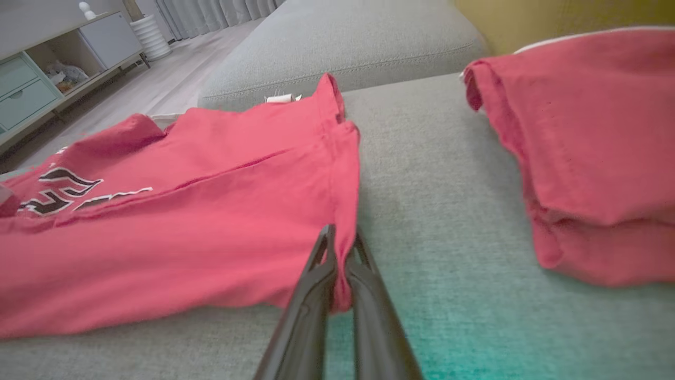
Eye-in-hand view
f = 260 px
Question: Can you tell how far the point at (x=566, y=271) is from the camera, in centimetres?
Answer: 9.4 centimetres

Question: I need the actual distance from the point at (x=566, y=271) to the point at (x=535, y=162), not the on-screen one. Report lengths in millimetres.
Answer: 42 millimetres

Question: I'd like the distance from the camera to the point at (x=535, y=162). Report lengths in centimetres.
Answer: 10.1 centimetres

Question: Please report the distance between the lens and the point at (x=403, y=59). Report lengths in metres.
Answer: 0.404 metres

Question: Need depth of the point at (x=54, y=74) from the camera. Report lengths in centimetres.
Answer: 176.8 centimetres

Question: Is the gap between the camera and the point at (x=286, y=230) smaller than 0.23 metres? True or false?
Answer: true

